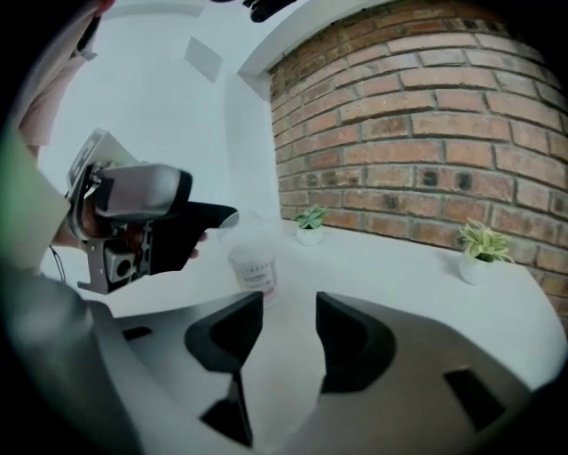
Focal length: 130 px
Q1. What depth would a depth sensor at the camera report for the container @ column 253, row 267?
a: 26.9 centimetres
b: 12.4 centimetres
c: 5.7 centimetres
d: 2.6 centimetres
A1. b

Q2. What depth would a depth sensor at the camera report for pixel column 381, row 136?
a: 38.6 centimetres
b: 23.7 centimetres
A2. b

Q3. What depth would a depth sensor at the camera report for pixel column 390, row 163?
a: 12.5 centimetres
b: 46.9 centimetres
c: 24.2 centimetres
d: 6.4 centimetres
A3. c

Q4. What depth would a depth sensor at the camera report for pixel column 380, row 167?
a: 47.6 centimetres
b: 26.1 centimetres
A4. b

